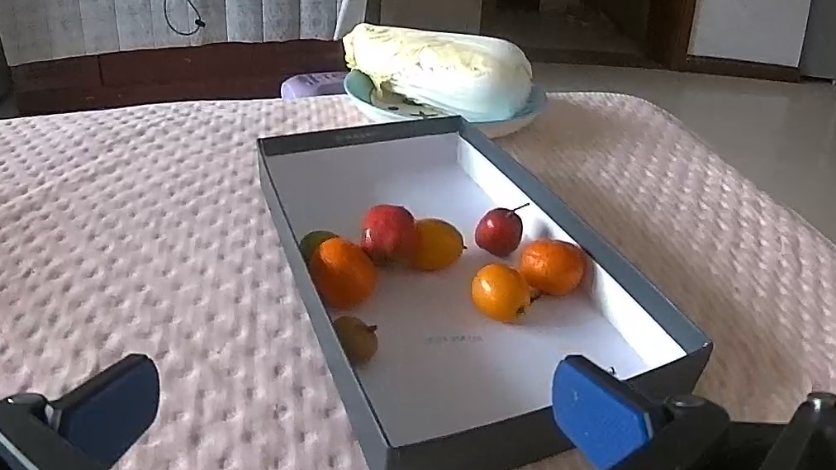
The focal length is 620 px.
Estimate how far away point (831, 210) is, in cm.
155.3
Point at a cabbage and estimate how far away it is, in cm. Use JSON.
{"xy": [442, 76], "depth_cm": 57.8}
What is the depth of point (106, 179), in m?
0.506
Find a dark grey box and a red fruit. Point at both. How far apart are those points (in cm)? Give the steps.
Dark grey box: pixel (351, 142), depth ≈ 49.6 cm
Red fruit: pixel (388, 233), depth ≈ 36.3 cm
Offset across the image ≈ 7.4 cm
Depth offset = 49.6 - 36.3 = 13.3 cm
Distance = √(offset across the image² + depth offset²) = √(7.4² + 13.3²) = 15.2 cm
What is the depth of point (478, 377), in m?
0.316
